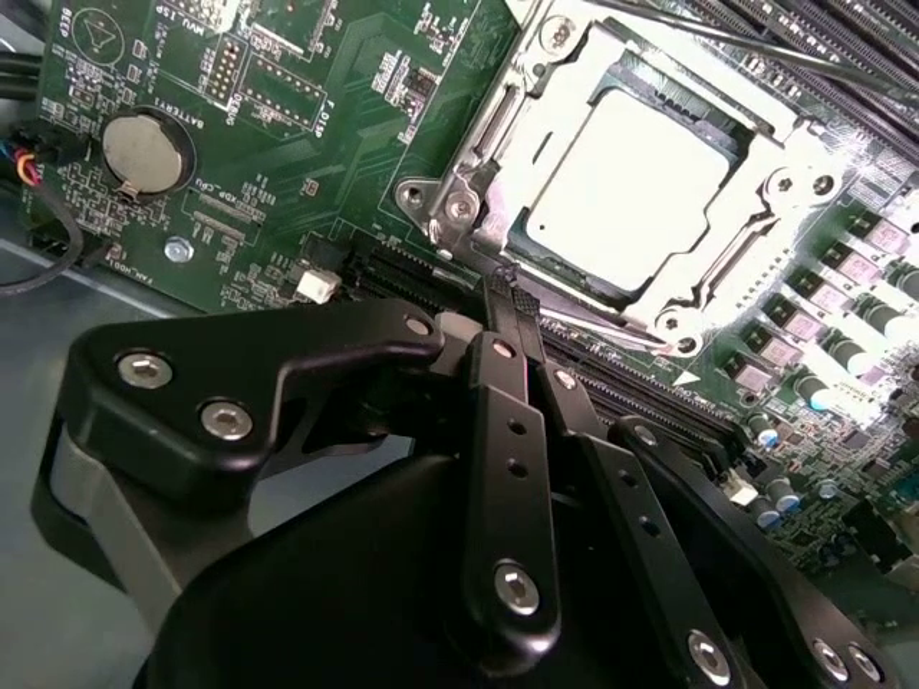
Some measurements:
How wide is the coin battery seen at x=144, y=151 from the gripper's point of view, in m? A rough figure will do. Somewhere near 0.02m.
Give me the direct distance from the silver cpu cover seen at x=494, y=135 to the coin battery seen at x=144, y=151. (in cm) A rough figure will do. My estimate is 9cm.
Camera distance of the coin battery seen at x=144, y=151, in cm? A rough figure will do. 14cm, roughly.
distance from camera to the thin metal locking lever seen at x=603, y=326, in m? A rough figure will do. About 0.17m from the camera.
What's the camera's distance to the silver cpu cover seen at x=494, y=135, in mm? Around 140mm.
